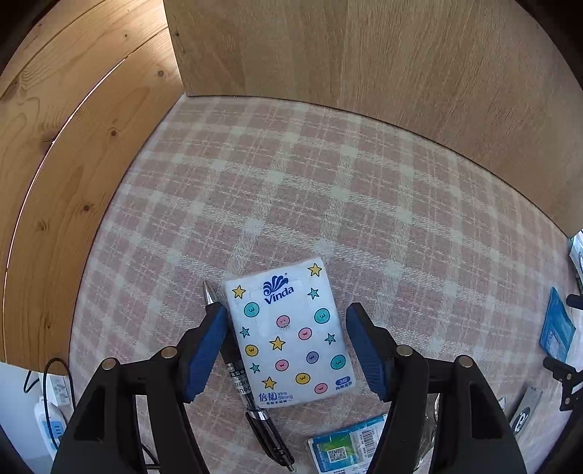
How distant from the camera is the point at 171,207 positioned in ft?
0.533

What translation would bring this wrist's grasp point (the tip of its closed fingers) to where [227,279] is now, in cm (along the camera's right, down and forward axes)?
(-4.0, -1.4, 1.2)

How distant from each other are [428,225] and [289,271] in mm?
109

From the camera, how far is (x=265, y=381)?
99 mm

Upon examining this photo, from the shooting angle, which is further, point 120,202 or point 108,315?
point 120,202

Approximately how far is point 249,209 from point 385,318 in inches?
4.61

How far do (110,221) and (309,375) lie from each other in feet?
0.707

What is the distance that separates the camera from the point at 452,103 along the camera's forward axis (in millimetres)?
117

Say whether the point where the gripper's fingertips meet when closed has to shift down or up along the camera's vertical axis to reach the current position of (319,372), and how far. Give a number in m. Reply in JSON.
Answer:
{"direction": "down", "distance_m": 0.028}

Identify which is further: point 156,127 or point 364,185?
point 156,127

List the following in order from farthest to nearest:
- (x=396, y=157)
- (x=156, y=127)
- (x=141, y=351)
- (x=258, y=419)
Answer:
(x=156, y=127)
(x=396, y=157)
(x=141, y=351)
(x=258, y=419)

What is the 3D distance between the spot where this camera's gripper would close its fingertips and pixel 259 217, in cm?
6.2

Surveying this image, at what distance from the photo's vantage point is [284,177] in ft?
0.524

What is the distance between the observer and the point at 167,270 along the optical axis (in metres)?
0.148

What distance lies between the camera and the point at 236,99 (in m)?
0.192

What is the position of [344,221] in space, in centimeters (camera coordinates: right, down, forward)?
(3.7, -1.7, 14.6)

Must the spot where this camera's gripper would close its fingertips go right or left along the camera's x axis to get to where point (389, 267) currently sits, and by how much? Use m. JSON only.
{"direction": "right", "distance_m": 0.066}

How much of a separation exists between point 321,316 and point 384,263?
0.059 meters

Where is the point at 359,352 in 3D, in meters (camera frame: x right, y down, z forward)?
(0.032, 0.047, 0.090)

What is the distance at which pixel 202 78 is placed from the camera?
179 mm

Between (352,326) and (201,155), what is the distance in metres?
0.176

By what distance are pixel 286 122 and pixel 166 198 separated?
0.401 ft

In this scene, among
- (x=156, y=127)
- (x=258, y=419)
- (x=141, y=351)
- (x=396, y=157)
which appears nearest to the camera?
(x=258, y=419)

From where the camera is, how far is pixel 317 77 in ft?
0.498

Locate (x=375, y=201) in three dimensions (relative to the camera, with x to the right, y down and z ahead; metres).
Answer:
(0.062, -0.032, 0.148)

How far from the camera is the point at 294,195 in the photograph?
0.154m
